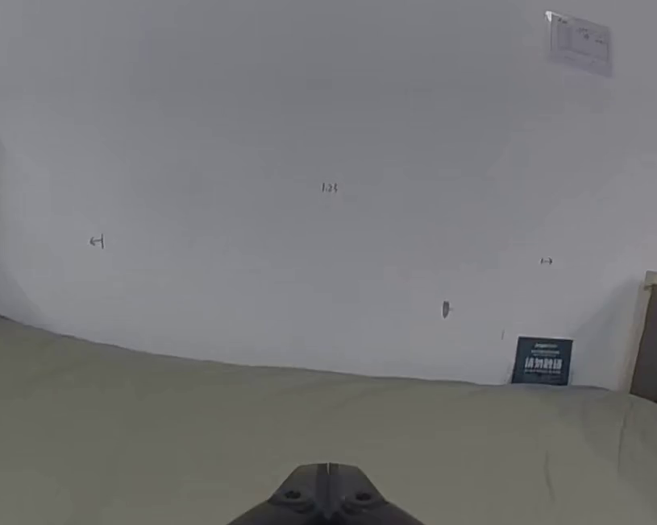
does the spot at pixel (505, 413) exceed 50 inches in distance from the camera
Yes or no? no
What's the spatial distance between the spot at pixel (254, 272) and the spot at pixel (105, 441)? 24.1 inches
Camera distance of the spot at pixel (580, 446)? 29.5 inches
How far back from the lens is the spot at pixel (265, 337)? 46.8 inches
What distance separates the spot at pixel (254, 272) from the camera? 46.1 inches
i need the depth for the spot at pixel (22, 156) 45.7 inches
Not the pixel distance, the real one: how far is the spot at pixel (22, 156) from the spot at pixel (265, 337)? 36.0 inches
